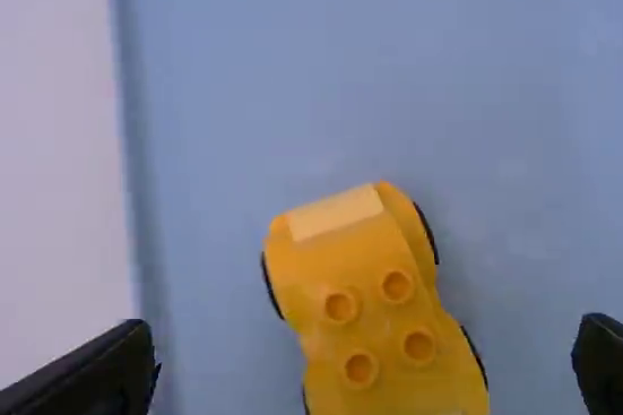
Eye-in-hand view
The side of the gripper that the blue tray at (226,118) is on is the left.
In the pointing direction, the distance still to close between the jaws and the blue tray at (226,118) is 5 in.
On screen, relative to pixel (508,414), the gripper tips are higher.
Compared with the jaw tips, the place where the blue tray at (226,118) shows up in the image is higher.
